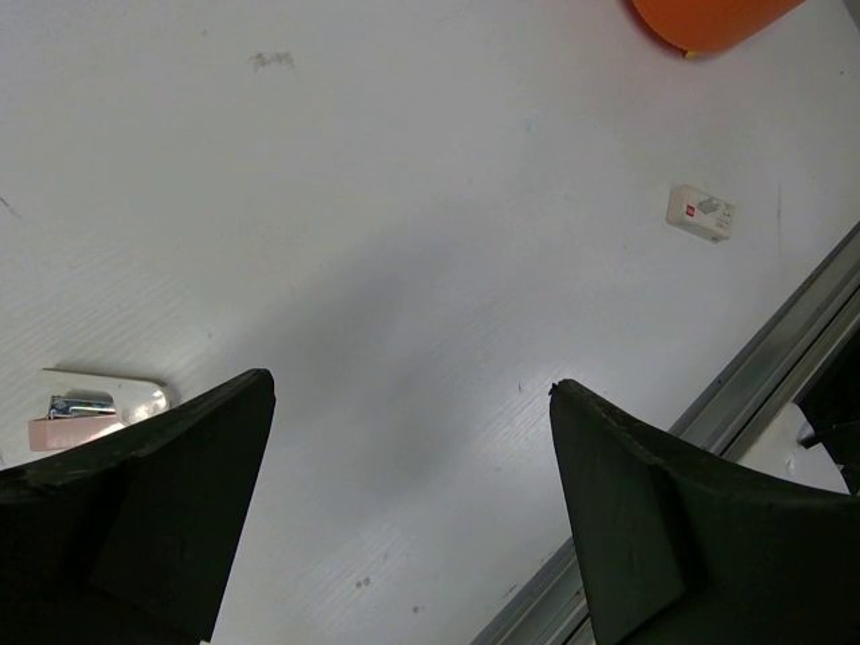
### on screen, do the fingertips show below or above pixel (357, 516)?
Above.

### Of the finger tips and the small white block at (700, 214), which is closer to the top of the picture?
The small white block at (700, 214).

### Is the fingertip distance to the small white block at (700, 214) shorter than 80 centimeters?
Yes.

